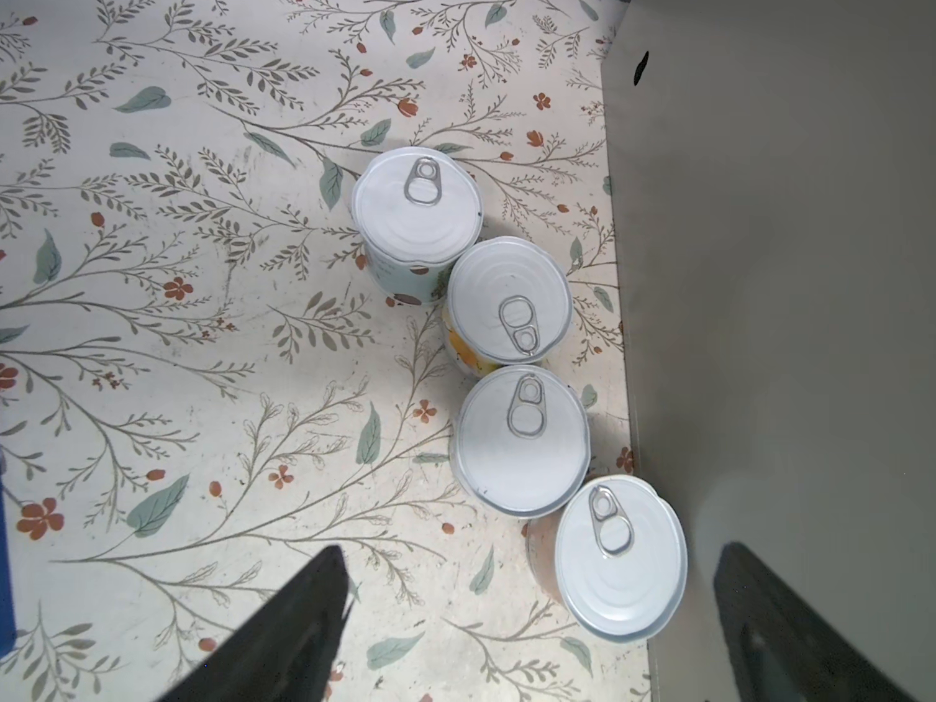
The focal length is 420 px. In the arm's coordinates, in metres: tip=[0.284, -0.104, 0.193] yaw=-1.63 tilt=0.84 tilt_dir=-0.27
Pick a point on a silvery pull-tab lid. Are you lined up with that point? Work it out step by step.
Silvery pull-tab lid: at (620, 537)
Spot straight below the gripper: (459, 522)
Error right in the picture: about 0.080 m
Error up in the picture: about -0.005 m
Picture right, in the arm's axes = (cos(yaw), sin(yaw)) = (cos(-1.63), sin(-1.63)) = (-0.059, -0.998)
Picture up, in the arm's axes = (-sin(yaw), cos(yaw)) = (0.998, -0.059)
Move = error right * picture right + error up * picture up = 0.080 * (-0.059, -0.998) + (-0.005) * (0.998, -0.059) = (-0.010, -0.080) m
Goal = tip + move = (0.284, -0.104) + (-0.010, -0.080) = (0.274, -0.184) m
Length of the move = sqrt((-0.010)^2 + (-0.080)^2) = 0.081 m
Lined up (within 0.02 m)? 0.081 >= 0.02, so no
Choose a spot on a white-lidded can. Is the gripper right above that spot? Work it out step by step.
White-lidded can: at (417, 198)
Spot straight below the gripper: (459, 522)
Error right in the picture: about -0.039 m
Error up in the picture: about 0.170 m
Picture right, in the arm's axes = (cos(yaw), sin(yaw)) = (cos(-1.63), sin(-1.63)) = (-0.059, -0.998)
Picture up, in the arm's axes = (-sin(yaw), cos(yaw)) = (0.998, -0.059)
Move = error right * picture right + error up * picture up = -0.039 * (-0.059, -0.998) + 0.170 * (0.998, -0.059) = (0.172, 0.029) m
Goal = tip + move = (0.284, -0.104) + (0.172, 0.029) = (0.456, -0.075) m
Length of the move = sqrt(0.172^2 + 0.029^2) = 0.174 m
Lined up (within 0.02 m)? 0.174 >= 0.02, so no
